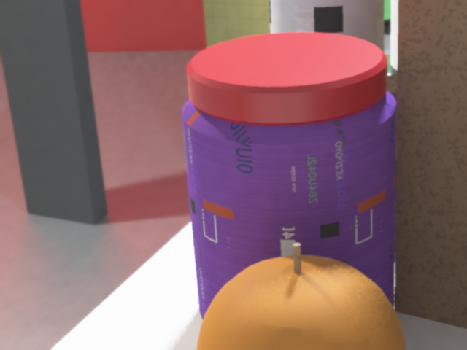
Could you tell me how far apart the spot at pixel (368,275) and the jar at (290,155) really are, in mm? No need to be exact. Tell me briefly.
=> approx 65 millimeters
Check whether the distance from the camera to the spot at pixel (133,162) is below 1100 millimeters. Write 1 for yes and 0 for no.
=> 0
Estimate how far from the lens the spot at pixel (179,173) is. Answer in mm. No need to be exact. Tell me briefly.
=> 2541 millimeters, roughly.
